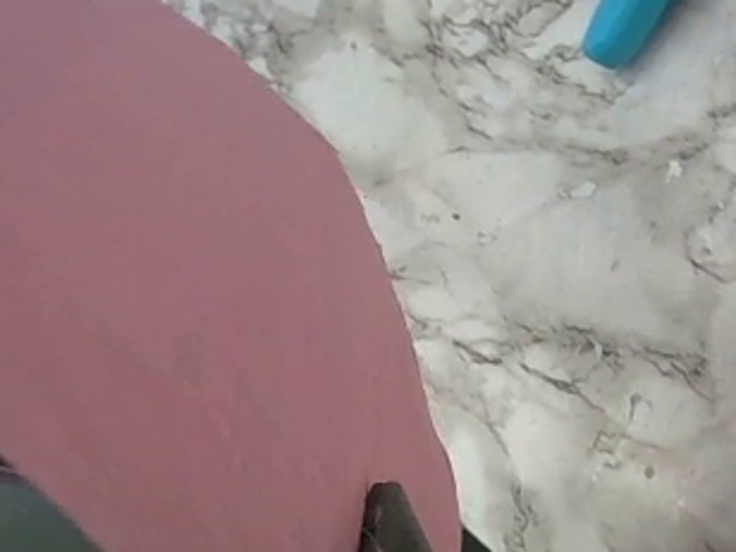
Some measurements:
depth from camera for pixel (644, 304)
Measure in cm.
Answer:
Looks like 36.5cm.
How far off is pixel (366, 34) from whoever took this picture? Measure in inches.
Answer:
Roughly 20.6in from the viewpoint.
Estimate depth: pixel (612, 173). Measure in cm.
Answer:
Roughly 38.8cm from the viewpoint.
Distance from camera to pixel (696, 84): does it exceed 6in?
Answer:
yes
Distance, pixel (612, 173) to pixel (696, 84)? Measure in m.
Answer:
roughly 0.047m
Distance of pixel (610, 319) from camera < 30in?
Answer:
yes
